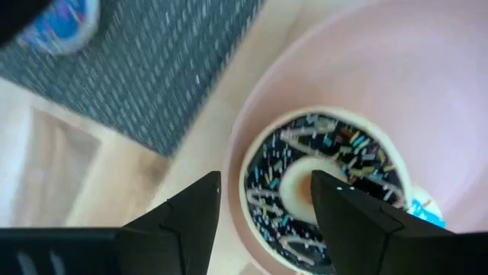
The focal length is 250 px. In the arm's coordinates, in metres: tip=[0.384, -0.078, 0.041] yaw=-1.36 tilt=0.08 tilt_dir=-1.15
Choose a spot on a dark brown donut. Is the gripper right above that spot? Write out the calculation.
Dark brown donut: pixel (352, 156)
Going straight down, the gripper lands at: (264, 169)
Offset right in the picture ~ 0.037 m
Offset up in the picture ~ 0.011 m
Picture right, in the arm's axes = (cos(yaw), sin(yaw)) = (cos(-1.36), sin(-1.36)) = (0.209, -0.978)
Picture up, in the arm's axes = (-sin(yaw), cos(yaw)) = (0.978, 0.209)
Move = offset right * picture right + offset up * picture up = 0.037 * (0.209, -0.978) + 0.011 * (0.978, 0.209) = (0.018, -0.034) m
Target = tip + move = (0.384, -0.078) + (0.018, -0.034) = (0.402, -0.112) m
Length of the move = sqrt(0.018**2 + (-0.034)**2) = 0.038 m
Lined up (within 0.02 m)? 0.038 >= 0.02, so no
